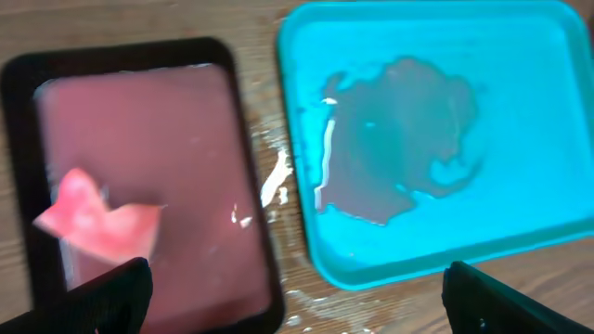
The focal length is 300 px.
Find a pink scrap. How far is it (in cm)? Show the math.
Location: (97, 223)
Edges: (56, 199), (154, 241)
Size in pixels = sqrt((154 - 56)**2 + (241 - 199)**2) = 107 px
Actual size ~ 8.2 cm
Depth = focal length * actual size / size in pixels = 300 * 8.2 / 107 = 23.0 cm
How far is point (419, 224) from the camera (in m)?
0.334
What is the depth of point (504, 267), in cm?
35.3
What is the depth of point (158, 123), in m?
0.287
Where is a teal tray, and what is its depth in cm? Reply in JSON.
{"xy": [548, 110], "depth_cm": 38.4}
